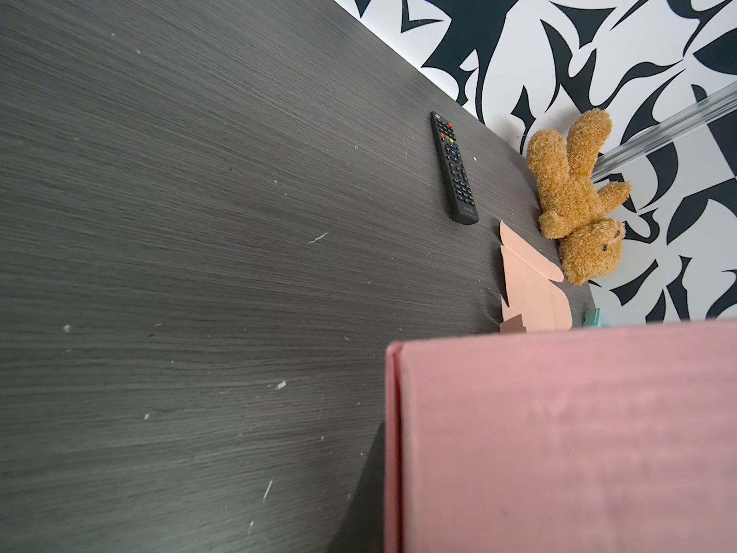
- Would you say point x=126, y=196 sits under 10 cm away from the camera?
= No
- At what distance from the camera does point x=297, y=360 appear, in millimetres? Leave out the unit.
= 241
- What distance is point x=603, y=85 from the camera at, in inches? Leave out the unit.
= 21.5
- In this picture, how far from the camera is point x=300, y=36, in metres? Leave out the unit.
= 0.348
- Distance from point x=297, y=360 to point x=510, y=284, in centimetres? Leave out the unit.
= 33.8
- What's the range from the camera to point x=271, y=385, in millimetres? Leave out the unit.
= 226
